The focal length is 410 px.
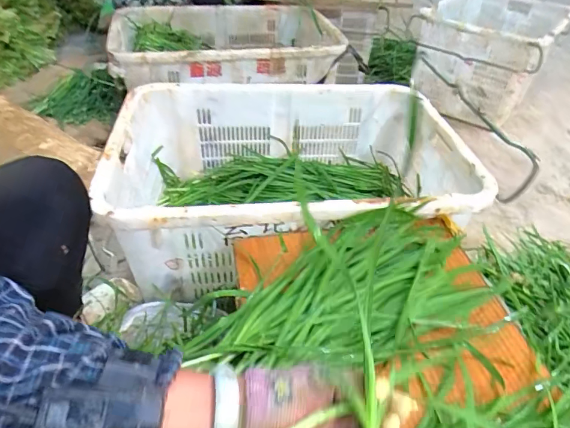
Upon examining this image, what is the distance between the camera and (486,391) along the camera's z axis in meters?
0.450

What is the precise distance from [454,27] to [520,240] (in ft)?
2.547

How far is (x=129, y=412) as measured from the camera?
0.801ft

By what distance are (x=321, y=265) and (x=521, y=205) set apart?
0.937 metres

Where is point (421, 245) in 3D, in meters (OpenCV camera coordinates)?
(0.202, 0.047, 0.591)

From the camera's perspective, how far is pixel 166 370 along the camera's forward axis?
0.963ft

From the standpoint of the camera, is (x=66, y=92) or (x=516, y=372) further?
(x=66, y=92)

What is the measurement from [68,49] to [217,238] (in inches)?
67.18

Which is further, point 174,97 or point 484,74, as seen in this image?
point 484,74

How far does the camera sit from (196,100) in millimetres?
923

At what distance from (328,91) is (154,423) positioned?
77.2cm

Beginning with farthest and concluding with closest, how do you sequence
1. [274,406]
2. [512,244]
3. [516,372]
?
[512,244], [516,372], [274,406]

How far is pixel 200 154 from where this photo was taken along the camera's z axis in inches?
39.57

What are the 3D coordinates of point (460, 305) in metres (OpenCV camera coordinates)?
(0.236, 0.122, 0.532)

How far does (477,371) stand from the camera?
467 mm

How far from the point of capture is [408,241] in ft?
1.962

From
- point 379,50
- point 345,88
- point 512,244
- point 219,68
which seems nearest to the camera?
point 512,244

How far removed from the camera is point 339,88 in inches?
35.28

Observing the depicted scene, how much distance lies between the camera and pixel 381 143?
106.7 cm

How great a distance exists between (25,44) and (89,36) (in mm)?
245

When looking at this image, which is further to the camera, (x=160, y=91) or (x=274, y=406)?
(x=160, y=91)

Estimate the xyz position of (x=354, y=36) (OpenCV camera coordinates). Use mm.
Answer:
(244, -621, 1417)

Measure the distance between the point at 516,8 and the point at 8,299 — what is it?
1.909m
